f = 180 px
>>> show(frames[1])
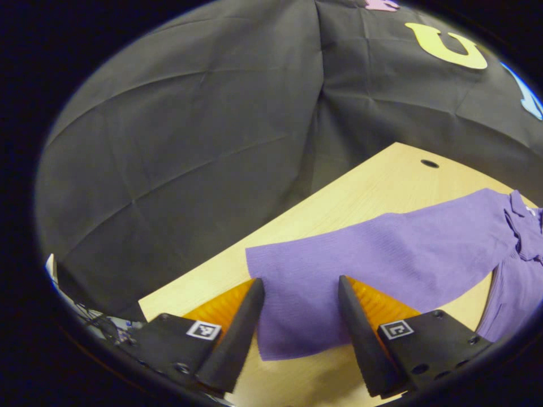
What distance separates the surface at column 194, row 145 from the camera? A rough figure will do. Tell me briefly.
It's roughly 0.59 m from the lens.
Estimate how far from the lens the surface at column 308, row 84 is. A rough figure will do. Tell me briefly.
0.71 m or so.
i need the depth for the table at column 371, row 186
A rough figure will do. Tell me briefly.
The camera is 0.27 m from the table at column 371, row 186.
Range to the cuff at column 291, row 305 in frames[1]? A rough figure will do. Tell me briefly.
I'd say 0.13 m.
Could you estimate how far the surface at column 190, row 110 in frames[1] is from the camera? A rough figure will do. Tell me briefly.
Around 0.52 m.
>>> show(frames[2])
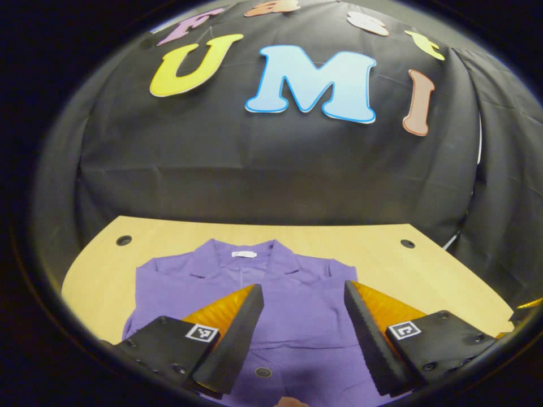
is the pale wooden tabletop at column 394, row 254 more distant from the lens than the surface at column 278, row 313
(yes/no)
Yes
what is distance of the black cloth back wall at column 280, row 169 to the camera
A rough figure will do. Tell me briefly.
Maybe 0.51 m.
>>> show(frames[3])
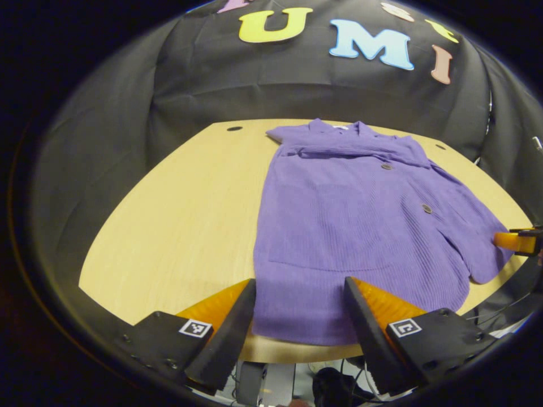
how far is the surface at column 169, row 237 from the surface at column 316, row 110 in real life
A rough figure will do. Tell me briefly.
Around 0.79 m, point to point.
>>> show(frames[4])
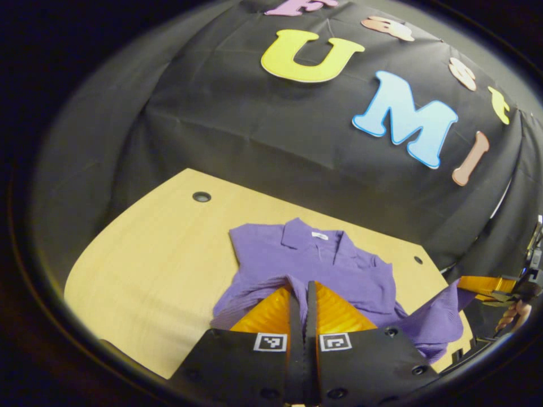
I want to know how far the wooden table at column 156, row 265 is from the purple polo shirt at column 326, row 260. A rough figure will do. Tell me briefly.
Estimated: 0.41 m.
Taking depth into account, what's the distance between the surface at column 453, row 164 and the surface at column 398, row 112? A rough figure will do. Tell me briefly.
They're about 0.36 m apart.
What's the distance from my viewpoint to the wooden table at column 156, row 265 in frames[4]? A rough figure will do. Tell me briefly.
It's 0.29 m away.
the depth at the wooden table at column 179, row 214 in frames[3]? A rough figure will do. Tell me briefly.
0.25 m, roughly.
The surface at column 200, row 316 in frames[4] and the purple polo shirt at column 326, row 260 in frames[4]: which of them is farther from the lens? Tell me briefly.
My answer is the purple polo shirt at column 326, row 260 in frames[4].
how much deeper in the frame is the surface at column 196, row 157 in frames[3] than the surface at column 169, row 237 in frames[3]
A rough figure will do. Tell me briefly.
The surface at column 196, row 157 in frames[3] is farther by 0.22 m.
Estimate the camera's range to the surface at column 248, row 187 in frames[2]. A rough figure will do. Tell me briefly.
That's 0.55 m.
